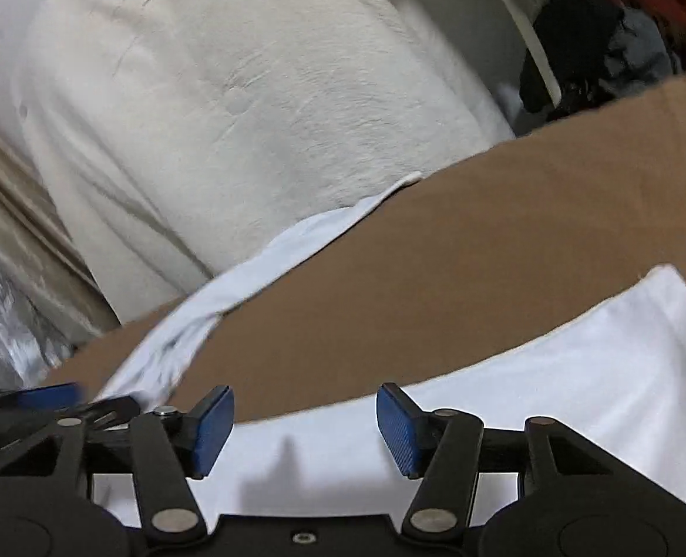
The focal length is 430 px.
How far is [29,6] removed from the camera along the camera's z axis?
787 millimetres

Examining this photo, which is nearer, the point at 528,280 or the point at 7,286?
the point at 528,280

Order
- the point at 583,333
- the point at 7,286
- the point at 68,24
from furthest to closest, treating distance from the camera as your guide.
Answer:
1. the point at 7,286
2. the point at 68,24
3. the point at 583,333

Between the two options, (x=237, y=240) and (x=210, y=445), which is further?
(x=237, y=240)

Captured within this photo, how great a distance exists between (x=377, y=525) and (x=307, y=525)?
0.010 meters

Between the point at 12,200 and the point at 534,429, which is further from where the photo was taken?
the point at 12,200

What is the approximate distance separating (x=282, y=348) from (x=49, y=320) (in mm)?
1079

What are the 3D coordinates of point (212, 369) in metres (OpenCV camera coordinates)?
(-0.120, 0.084, 0.385)

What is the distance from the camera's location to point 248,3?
21.35 inches

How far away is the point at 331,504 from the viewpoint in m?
0.216

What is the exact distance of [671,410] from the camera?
146 mm

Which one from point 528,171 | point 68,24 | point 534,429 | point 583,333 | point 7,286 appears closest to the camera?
point 534,429

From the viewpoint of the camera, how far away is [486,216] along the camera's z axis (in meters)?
0.319

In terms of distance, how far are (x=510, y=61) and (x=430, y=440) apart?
0.833 m

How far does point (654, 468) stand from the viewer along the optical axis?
13.5cm

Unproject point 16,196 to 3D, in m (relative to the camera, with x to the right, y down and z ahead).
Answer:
(-0.960, -0.256, 1.010)

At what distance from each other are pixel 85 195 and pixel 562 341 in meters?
0.840

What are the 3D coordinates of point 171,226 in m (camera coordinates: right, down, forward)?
(-0.280, -0.087, 0.675)

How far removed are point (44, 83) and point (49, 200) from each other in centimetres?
65.4

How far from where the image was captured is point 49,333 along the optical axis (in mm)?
1055

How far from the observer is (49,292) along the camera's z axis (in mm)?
1045

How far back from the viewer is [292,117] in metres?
0.611

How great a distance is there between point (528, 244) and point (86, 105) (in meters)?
0.680
